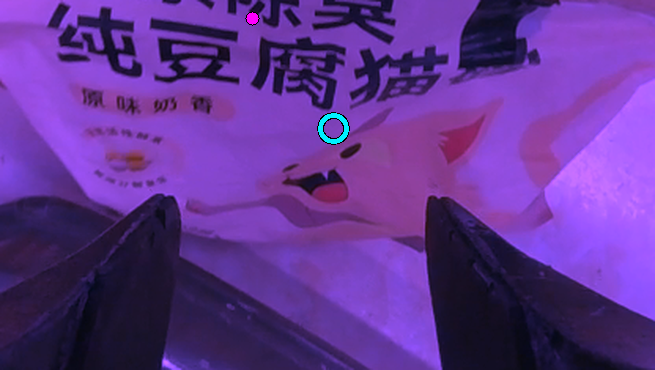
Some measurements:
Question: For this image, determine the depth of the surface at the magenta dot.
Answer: ~189 mm

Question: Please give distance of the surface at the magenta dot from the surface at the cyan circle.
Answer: ~52 mm

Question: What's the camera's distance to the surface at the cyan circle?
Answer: ~226 mm

